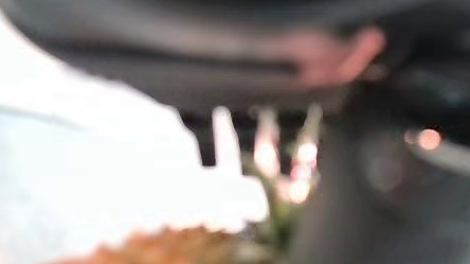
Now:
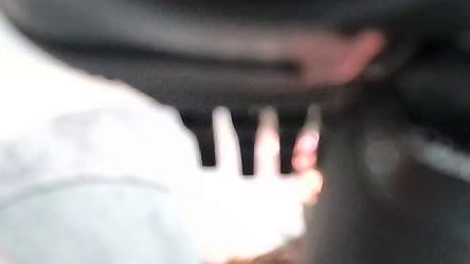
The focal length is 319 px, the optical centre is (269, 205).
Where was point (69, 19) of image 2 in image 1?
on the gripper
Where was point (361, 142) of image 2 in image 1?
on the gripper
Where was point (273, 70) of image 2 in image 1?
on the gripper
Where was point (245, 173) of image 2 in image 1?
on the gripper
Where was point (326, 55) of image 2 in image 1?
on the gripper
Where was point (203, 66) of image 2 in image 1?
on the gripper
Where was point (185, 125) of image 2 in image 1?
on the gripper
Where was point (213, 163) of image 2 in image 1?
on the gripper
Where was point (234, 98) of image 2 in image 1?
on the gripper
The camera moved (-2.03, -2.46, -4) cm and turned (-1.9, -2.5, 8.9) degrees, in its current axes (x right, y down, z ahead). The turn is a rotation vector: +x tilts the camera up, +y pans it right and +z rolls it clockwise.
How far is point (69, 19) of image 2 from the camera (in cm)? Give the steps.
Match in image 1: it moves with the camera, so can't triangulate
Depth by eye ≈ 4.6 cm
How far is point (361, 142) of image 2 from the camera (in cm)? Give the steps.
Match in image 1: it moves with the camera, so can't triangulate
Depth by eye ≈ 5.3 cm
